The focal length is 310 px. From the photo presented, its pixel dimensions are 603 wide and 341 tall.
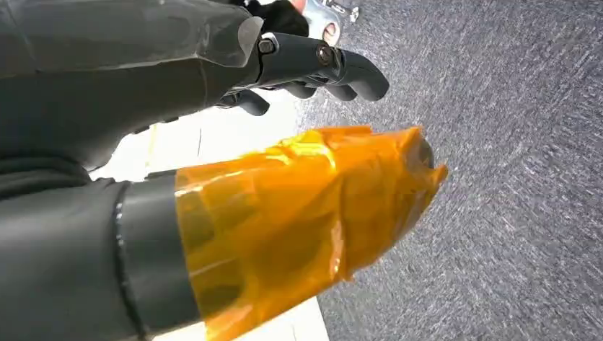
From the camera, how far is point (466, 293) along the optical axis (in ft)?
2.10

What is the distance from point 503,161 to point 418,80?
1.106 feet

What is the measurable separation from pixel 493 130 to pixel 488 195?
130 millimetres

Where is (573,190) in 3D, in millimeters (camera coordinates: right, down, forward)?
(428, 32, 473)

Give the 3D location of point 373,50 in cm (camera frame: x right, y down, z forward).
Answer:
(24.4, -40.8, 104.8)

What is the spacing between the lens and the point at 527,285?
20.73 inches

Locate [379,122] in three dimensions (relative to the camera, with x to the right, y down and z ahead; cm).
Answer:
(24.7, -15.2, 98.2)

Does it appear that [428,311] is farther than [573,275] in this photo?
Yes

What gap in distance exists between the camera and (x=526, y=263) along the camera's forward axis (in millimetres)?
531

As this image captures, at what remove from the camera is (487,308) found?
59.2 centimetres

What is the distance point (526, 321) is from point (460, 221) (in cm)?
21.5

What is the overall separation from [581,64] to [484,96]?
17.0 cm

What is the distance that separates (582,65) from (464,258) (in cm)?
40.8

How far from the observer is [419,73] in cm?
82.6

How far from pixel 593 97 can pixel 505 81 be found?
156 millimetres

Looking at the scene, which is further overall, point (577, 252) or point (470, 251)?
point (470, 251)

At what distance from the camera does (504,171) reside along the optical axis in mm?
583

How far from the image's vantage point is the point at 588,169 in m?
0.46

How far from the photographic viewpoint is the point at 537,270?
0.51 m

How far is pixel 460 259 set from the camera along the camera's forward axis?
0.66 meters

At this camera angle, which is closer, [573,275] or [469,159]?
[573,275]
